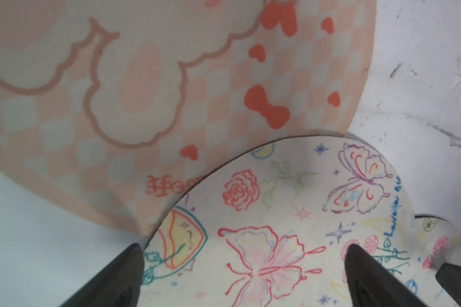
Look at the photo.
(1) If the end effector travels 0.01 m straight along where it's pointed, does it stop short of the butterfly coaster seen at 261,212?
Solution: Yes
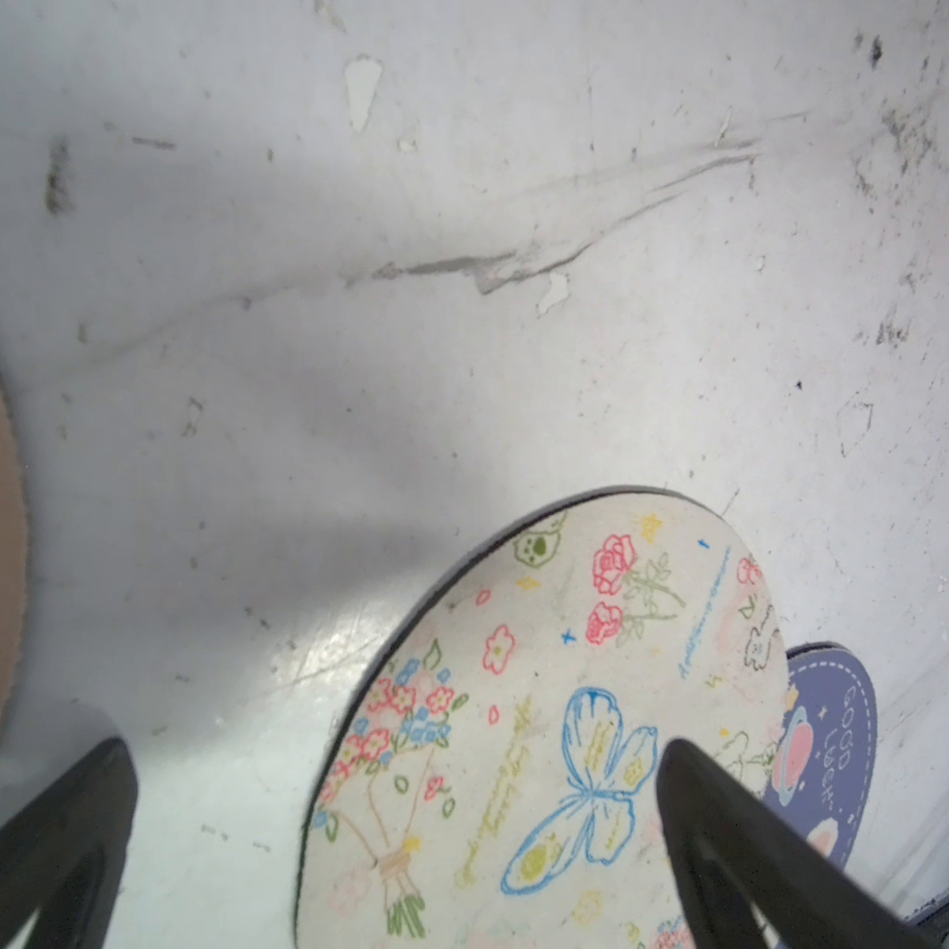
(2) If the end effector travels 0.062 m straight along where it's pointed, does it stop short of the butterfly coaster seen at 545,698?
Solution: No
